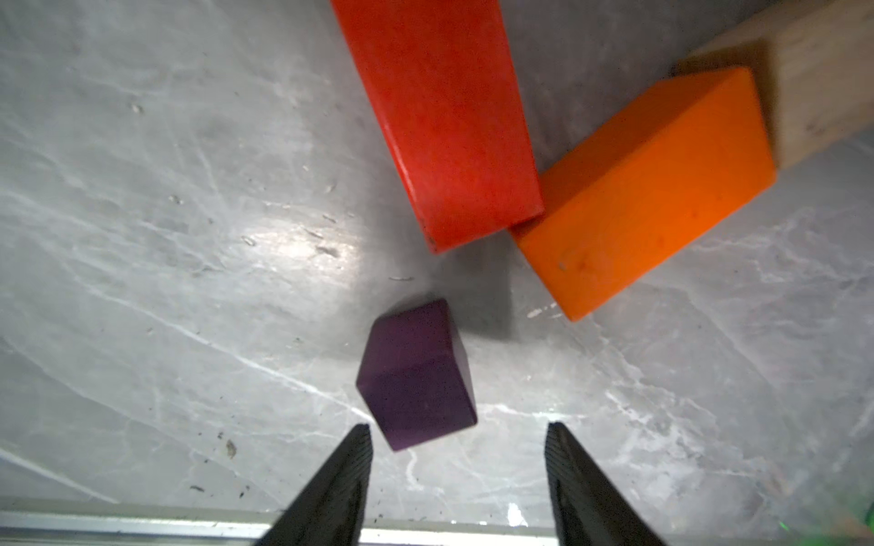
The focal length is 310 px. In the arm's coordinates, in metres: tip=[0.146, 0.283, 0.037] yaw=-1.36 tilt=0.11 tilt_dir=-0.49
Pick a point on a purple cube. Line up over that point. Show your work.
Purple cube: at (415, 378)
Where the gripper would land: (447, 442)
Error right in the picture ≈ -0.009 m
Error up in the picture ≈ 0.023 m
Picture right, in the arm's axes = (cos(yaw), sin(yaw)) = (cos(-1.36), sin(-1.36)) = (0.209, -0.978)
Picture up, in the arm's axes = (-sin(yaw), cos(yaw)) = (0.978, 0.209)
Move = error right × picture right + error up × picture up = -0.009 × (0.209, -0.978) + 0.023 × (0.978, 0.209) = (0.021, 0.014) m
New position = tip + move = (0.146, 0.283) + (0.021, 0.014) = (0.167, 0.297) m
Distance to move = √(0.021² + 0.014²) = 0.025 m
Lined up already (within 0.02 m)? 0.025 ≥ 0.02, so no
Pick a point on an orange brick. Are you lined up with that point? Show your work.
Orange brick: at (647, 189)
Where the gripper would land: (447, 442)
Error right in the picture ≈ 0.049 m
Error up in the picture ≈ 0.071 m
Picture right, in the arm's axes = (cos(yaw), sin(yaw)) = (cos(-1.36), sin(-1.36)) = (0.209, -0.978)
Picture up, in the arm's axes = (-sin(yaw), cos(yaw)) = (0.978, 0.209)
Move = error right × picture right + error up × picture up = 0.049 × (0.209, -0.978) + 0.071 × (0.978, 0.209) = (0.080, -0.033) m
New position = tip + move = (0.146, 0.283) + (0.080, -0.033) = (0.226, 0.250) m
Distance to move = √(0.080² + (-0.033)²) = 0.087 m
Lined up (within 0.02 m)? 0.087 ≥ 0.02, so no
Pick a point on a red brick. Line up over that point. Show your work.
Red brick: at (444, 119)
Where the gripper would land: (447, 442)
Error right in the picture ≈ -0.001 m
Error up in the picture ≈ 0.085 m
Picture right, in the arm's axes = (cos(yaw), sin(yaw)) = (cos(-1.36), sin(-1.36)) = (0.209, -0.978)
Picture up, in the arm's axes = (-sin(yaw), cos(yaw)) = (0.978, 0.209)
Move = error right × picture right + error up × picture up = -0.001 × (0.209, -0.978) + 0.085 × (0.978, 0.209) = (0.083, 0.019) m
New position = tip + move = (0.146, 0.283) + (0.083, 0.019) = (0.229, 0.302) m
Distance to move = √(0.083² + 0.019²) = 0.085 m
Lined up already (within 0.02 m)? 0.085 ≥ 0.02, so no
